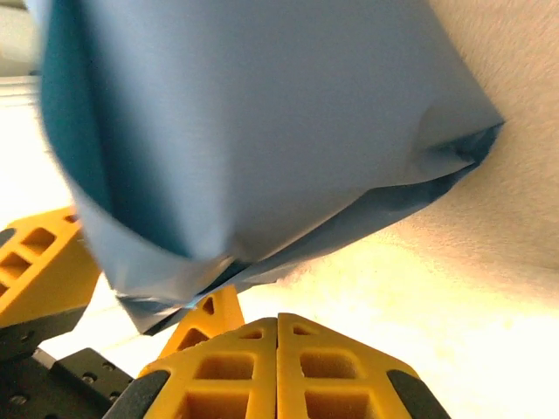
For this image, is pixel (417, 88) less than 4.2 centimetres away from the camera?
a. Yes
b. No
b.

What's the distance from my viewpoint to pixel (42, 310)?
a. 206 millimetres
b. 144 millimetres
b.

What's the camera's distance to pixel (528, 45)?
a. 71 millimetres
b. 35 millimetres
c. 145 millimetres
a.

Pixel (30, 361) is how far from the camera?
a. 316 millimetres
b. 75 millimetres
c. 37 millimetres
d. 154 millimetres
d.

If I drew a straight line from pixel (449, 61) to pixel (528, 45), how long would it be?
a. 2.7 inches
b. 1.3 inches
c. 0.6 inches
c.

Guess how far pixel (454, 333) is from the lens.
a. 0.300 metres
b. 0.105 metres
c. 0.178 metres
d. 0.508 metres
b.

